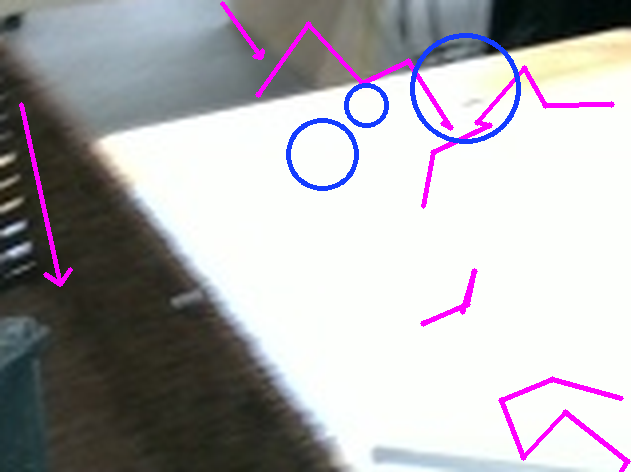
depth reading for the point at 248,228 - 46.4 cm.
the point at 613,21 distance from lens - 152.9 cm.
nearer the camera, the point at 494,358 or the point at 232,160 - The point at 494,358.
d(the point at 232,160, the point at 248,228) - 10.7 cm.
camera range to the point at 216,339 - 21.4 cm.
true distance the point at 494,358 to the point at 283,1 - 182.7 cm.
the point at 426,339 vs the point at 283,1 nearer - The point at 426,339.
